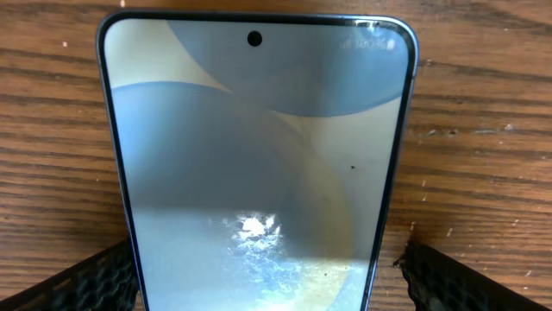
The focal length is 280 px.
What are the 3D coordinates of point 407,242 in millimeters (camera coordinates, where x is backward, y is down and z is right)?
(-94, 29, 44)

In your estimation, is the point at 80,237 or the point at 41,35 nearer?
the point at 41,35

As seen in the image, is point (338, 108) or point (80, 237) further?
point (80, 237)

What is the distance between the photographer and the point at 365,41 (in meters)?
0.066

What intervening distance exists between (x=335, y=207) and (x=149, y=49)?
6.5cm

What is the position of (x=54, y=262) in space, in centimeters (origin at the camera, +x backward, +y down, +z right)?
(-9.9, 3.8, -8.0)

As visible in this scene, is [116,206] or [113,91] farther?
[116,206]

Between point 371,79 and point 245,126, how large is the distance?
34 mm

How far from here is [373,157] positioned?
7.7 cm

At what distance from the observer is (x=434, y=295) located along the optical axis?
0.269ft

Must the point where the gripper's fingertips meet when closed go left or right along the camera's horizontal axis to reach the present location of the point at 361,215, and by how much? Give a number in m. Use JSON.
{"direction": "right", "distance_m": 0.026}

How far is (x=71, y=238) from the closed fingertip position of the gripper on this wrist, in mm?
70

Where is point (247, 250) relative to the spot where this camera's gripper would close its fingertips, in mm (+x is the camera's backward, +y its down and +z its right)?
(8, -4, -8)

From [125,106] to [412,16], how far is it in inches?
3.00

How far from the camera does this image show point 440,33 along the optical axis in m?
0.071

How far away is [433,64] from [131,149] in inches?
3.30

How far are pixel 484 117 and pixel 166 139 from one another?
8.8cm

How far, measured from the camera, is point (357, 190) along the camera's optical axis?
81mm

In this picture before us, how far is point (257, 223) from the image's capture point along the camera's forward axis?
0.275 feet

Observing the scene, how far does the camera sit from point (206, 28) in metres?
0.065

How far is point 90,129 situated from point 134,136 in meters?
0.019

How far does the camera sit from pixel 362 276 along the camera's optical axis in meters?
0.093

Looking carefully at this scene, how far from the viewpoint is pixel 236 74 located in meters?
0.069

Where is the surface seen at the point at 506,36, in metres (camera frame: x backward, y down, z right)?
(-0.071, -0.030, 0.059)
